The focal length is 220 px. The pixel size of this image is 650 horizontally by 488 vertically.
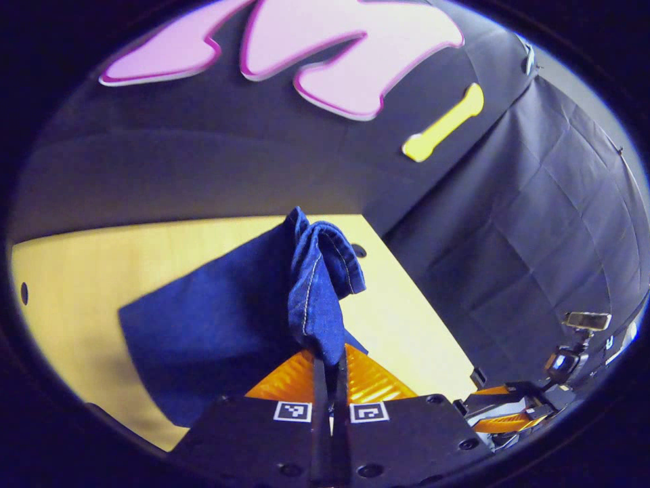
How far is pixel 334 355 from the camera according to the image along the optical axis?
0.359ft

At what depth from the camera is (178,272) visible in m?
0.313

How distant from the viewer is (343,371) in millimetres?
94

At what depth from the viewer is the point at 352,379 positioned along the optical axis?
85 mm

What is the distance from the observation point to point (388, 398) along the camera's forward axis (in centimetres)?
6.5

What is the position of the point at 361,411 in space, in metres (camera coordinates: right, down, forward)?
(0.012, 0.068, 0.055)

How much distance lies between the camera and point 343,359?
0.356 ft

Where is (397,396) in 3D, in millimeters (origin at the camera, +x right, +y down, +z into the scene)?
(30, 73, 66)

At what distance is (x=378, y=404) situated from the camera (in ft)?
0.191

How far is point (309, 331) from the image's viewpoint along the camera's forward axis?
0.108 metres

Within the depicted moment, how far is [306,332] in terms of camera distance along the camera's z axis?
0.354 ft
